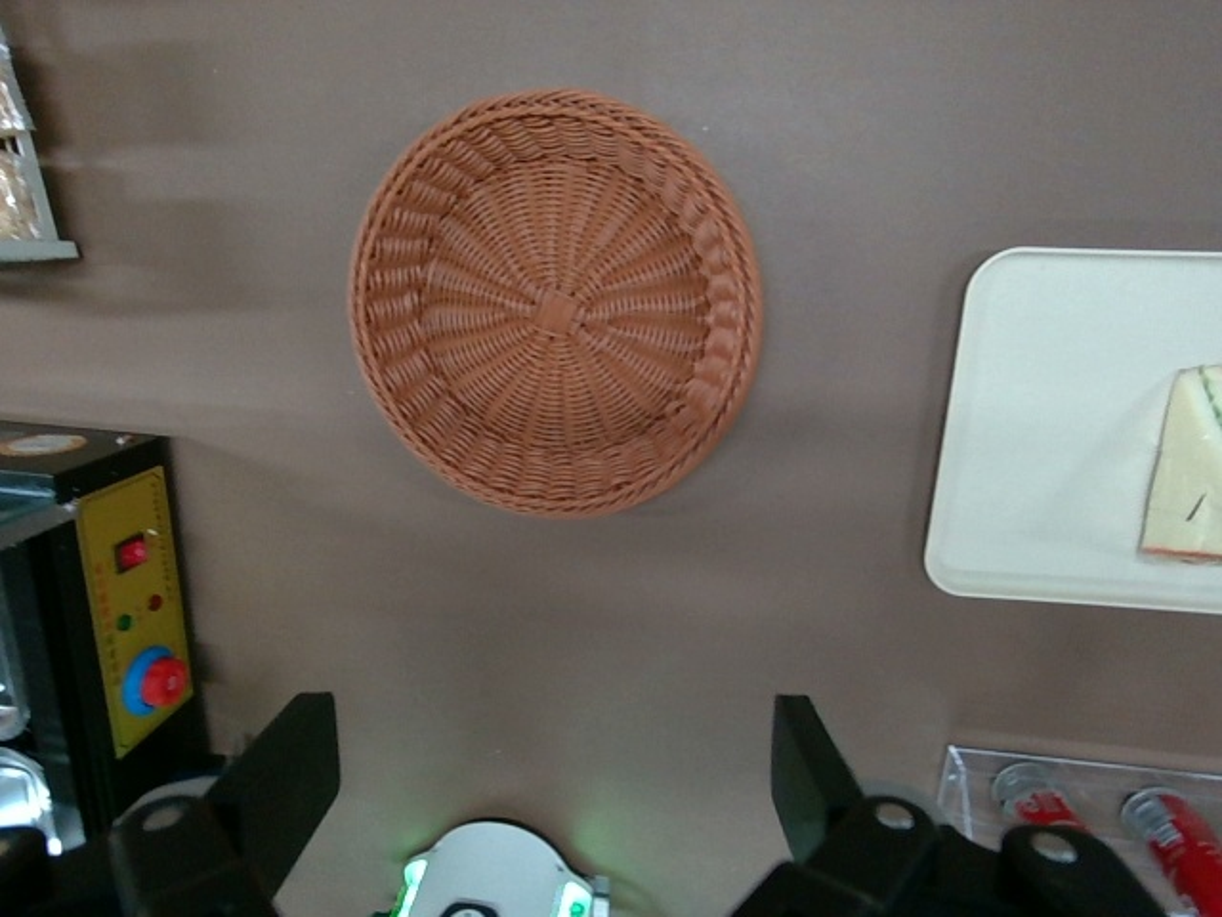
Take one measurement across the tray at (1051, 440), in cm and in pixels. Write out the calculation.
True span ≈ 26.8 cm
Opposite edges: (1072, 603), (1081, 251)
Span in pixels = √((1081 - 1072)² + (603 - 251)²) = 352 px
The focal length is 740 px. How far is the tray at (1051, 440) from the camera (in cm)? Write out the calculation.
Distance = focal length · true span / span in pixels = 740 · 26.8 / 352 = 56.3 cm
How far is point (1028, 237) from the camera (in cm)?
51.3
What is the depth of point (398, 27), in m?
0.524
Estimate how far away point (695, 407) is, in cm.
54.0
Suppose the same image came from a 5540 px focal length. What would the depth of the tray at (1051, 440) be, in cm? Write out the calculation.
Distance = focal length · true span / span in pixels = 5540 · 26.8 / 352 = 421.8 cm
